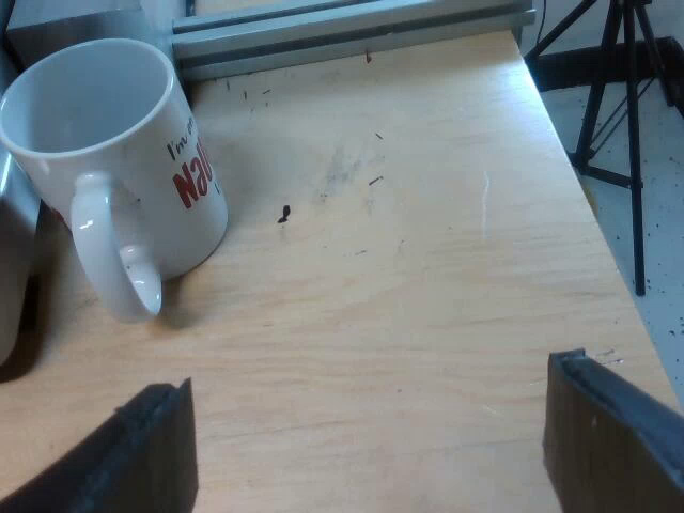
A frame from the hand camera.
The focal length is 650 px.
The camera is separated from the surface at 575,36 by 61.1 inches.
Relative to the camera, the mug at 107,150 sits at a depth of 10.8 inches.
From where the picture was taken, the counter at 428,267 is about 13.1 inches away.
